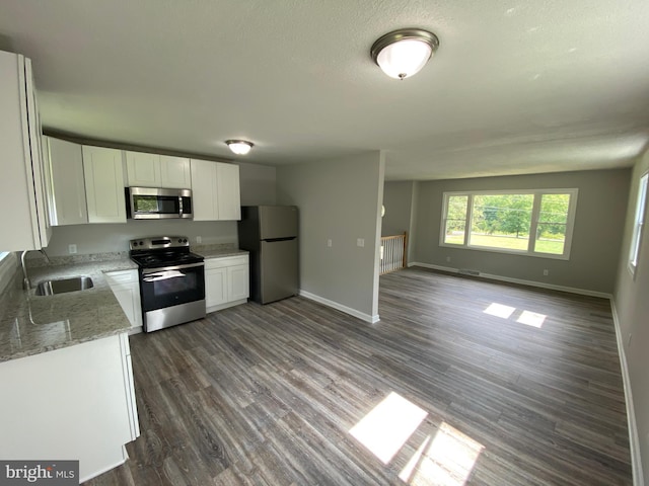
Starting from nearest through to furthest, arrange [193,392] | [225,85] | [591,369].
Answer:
[225,85]
[193,392]
[591,369]

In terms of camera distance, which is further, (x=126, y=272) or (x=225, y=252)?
(x=225, y=252)

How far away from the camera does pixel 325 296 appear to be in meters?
4.59

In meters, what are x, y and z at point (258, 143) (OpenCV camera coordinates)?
(-0.82, -1.24, 3.27)

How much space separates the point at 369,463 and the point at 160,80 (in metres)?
2.83

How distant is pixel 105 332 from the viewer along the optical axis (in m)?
1.58

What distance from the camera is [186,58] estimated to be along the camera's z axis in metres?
1.40

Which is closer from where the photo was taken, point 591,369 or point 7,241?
point 7,241

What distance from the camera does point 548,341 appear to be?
343 centimetres

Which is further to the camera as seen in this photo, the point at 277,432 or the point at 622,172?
the point at 622,172

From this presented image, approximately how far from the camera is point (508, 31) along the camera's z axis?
114 centimetres

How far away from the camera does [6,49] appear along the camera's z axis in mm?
1347

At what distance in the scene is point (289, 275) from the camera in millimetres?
4797

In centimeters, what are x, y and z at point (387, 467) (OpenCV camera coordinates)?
(42, 149, 175)

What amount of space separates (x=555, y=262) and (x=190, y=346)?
704 cm

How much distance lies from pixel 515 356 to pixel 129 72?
436 cm

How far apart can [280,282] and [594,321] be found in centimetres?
502

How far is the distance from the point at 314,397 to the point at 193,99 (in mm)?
2638

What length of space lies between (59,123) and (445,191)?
24.2 feet

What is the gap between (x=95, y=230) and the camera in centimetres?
351

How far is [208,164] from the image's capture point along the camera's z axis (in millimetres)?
4047

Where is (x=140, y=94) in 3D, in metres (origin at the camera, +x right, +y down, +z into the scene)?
(-1.31, -1.06, 1.89)

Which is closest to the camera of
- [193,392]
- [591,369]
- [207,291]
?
[193,392]
